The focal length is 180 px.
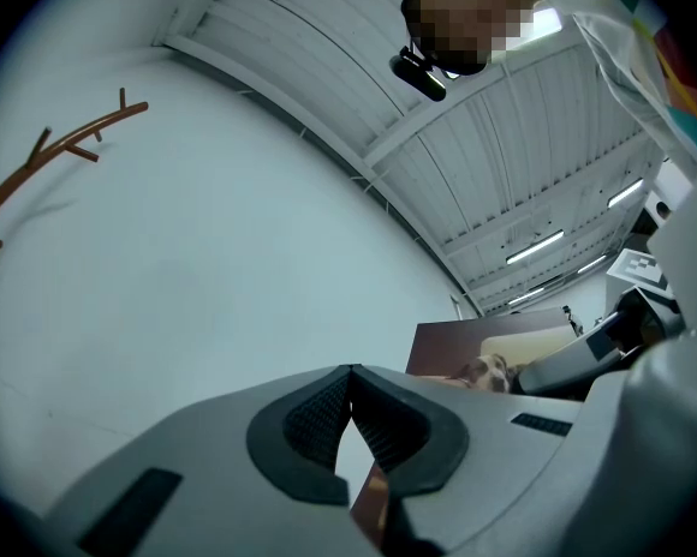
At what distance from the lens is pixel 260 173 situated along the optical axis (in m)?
0.686

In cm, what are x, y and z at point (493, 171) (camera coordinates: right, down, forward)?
(160.5, -119.2, 150.7)

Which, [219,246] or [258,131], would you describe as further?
[258,131]

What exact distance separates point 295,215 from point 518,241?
140.50 inches

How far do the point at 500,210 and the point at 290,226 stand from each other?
2.706 metres

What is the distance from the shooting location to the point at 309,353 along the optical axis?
512mm

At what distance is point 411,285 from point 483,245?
6.690 ft

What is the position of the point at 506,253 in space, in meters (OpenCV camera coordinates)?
(2.861, -0.435, 2.655)

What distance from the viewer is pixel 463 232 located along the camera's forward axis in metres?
2.283

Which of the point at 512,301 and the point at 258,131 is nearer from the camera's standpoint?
the point at 258,131

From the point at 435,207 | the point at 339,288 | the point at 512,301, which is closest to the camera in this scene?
the point at 339,288

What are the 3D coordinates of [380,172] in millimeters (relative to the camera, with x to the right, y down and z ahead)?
(297, -1003, 1548)

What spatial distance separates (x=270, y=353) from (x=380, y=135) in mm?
1775

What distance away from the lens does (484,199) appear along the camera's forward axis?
183.1 centimetres

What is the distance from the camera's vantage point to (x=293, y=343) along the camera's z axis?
0.490 m

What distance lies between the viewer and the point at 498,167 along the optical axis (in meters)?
1.463

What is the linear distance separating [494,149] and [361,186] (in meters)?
1.476

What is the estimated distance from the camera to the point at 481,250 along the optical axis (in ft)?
8.433

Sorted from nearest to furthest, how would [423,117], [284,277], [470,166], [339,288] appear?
1. [284,277]
2. [339,288]
3. [423,117]
4. [470,166]

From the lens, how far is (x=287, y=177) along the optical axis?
832 millimetres

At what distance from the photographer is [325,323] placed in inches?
24.02

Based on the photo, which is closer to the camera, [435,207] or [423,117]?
[423,117]

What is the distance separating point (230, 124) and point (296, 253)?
2.663 ft
